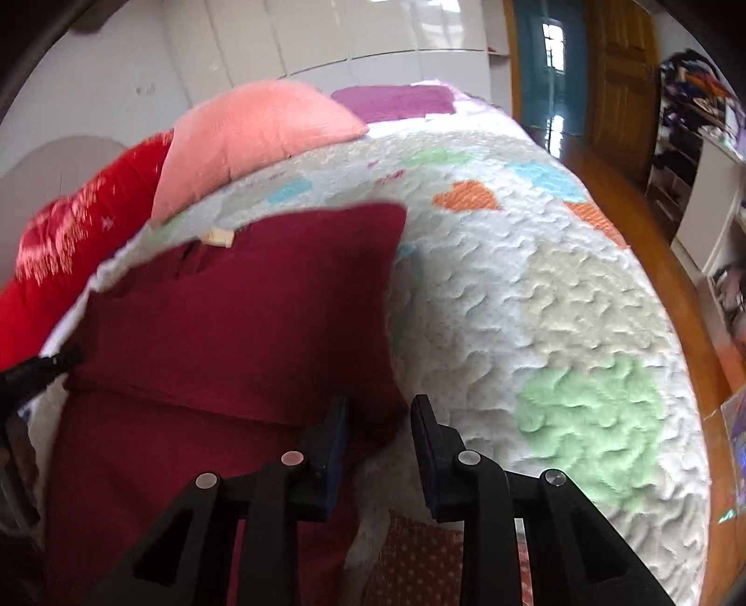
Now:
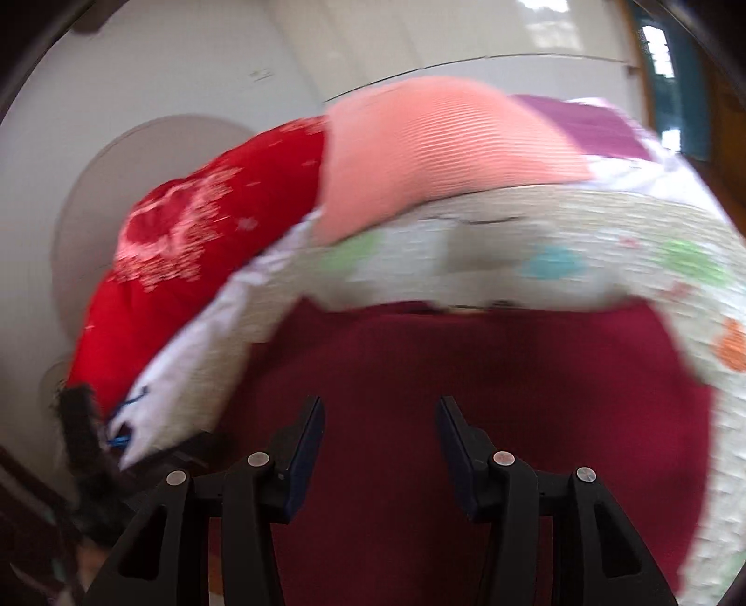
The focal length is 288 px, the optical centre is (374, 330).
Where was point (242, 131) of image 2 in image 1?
[122, 147]
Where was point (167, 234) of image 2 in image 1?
[51, 238]
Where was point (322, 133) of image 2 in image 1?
[171, 142]
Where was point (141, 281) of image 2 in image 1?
[34, 277]
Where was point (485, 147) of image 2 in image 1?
[269, 127]
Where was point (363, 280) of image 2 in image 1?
[172, 241]
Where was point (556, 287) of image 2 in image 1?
[285, 203]
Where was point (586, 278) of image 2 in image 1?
[313, 192]
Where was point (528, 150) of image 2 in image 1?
[305, 122]
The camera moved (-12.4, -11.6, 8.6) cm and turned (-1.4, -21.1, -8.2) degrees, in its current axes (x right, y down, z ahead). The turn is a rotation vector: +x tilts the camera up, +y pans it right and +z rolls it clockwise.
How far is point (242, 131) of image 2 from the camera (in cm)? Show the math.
In image 1: (122, 147)
Lens distortion: too large to triangulate
Depth ≈ 124.6 cm
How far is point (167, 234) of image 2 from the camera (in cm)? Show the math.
In image 1: (51, 238)
Lens distortion: too large to triangulate
Depth ≈ 39.1 cm
